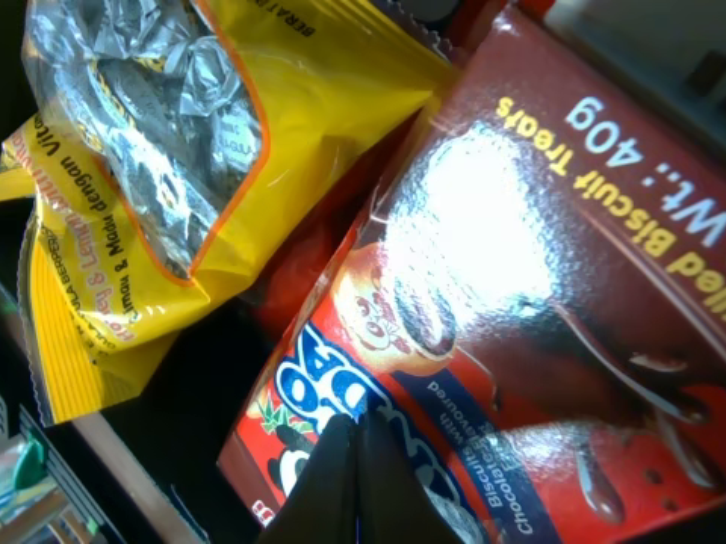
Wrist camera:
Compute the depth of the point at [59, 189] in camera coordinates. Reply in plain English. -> Its depth is about 13.3 centimeters.
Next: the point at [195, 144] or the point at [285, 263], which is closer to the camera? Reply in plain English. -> It looks like the point at [195, 144] is nearer.
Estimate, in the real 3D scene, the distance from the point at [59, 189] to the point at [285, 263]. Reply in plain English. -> That's roughly 6.6 centimeters.
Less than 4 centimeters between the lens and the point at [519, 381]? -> no
